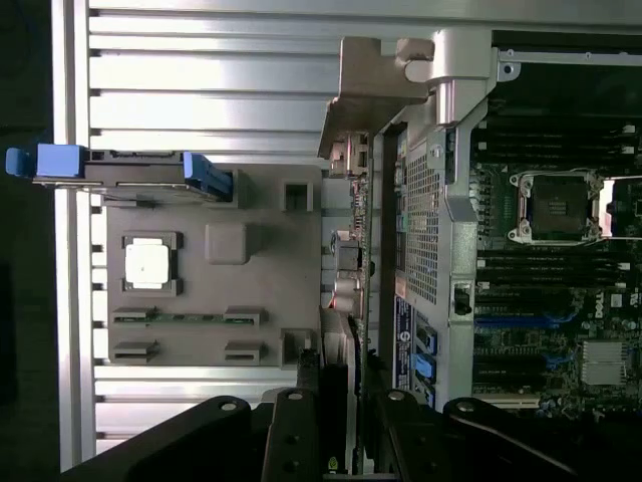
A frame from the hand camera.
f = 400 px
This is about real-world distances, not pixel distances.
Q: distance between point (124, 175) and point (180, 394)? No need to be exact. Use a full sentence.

Taking depth into account, point (124, 175) and point (180, 394) are 270 mm apart.

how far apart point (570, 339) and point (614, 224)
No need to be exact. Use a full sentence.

Point (614, 224) lies at a distance from point (570, 339) of about 132 mm.

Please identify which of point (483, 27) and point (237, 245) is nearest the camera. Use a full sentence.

Between point (483, 27) and point (237, 245), the one that comes first in depth is point (237, 245).

